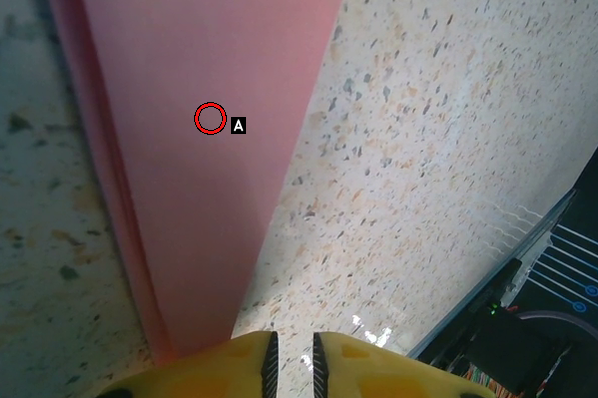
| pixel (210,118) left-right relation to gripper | left |
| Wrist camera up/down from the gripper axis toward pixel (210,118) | up |
